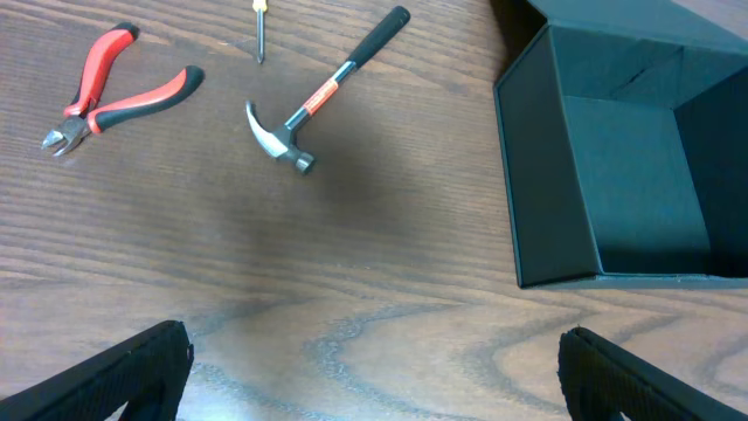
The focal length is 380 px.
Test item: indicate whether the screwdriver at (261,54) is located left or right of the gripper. Left.
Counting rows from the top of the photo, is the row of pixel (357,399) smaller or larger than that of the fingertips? Larger.
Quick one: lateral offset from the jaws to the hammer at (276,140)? Left by 0.071 meters.
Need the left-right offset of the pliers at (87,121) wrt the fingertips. Left by 0.193 meters.
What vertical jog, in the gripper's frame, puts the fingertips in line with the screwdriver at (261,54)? Up by 0.052 meters.
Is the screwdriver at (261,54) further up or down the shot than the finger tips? Up.
